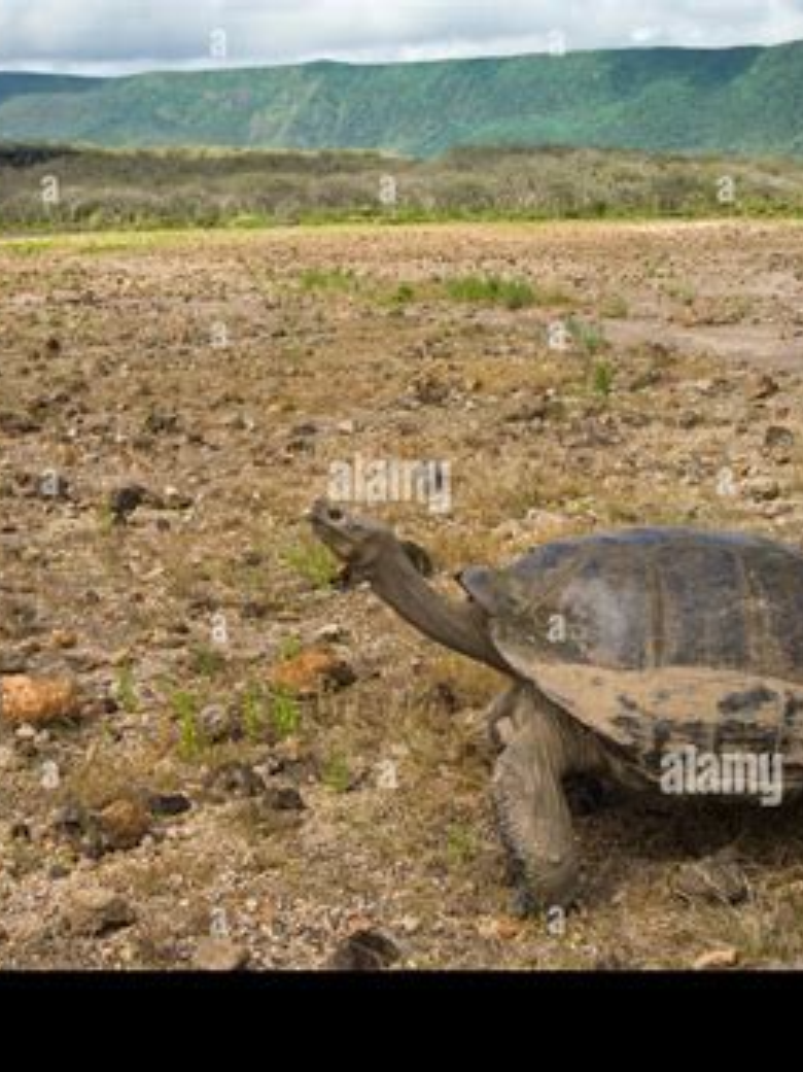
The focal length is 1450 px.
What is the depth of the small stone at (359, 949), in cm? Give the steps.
Edge pixels: (329, 956), (399, 956)
Real span ~ 22.7 cm
Span in pixels = 399 - 329 = 70 px
Depth = focal length * real span / span in pixels = 1450 * 22.7 / 70 = 470.2 cm
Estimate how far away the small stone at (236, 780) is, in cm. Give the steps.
Edge pixels: (207, 776), (266, 784)
Real span ~ 24.7 cm
Span in pixels = sqrt((266 - 207)**2 + (784 - 776)**2) = 60 px
Depth = focal length * real span / span in pixels = 1450 * 24.7 / 60 = 596.9 cm
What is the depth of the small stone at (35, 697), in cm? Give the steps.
Edge pixels: (0, 698), (80, 703)
Real span ~ 37.3 cm
Span in pixels = sqrt((80 - 0)**2 + (703 - 698)**2) = 80 px
Depth = focal length * real span / span in pixels = 1450 * 37.3 / 80 = 676.1 cm
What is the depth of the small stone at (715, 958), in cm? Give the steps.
Edge pixels: (693, 959), (741, 956)
Real span ~ 15.2 cm
Span in pixels = sqrt((741 - 693)**2 + (959 - 956)**2) = 48 px
Depth = focal length * real span / span in pixels = 1450 * 15.2 / 48 = 459.2 cm
